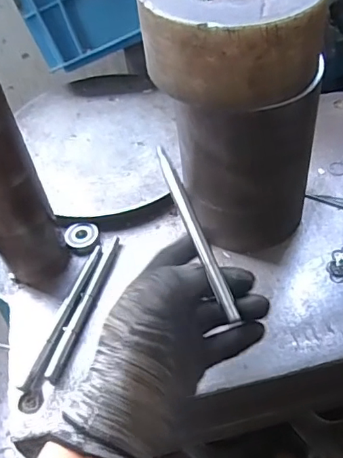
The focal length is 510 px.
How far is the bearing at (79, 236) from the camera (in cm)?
55.5
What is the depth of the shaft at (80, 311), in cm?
50.6
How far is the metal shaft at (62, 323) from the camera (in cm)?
49.7
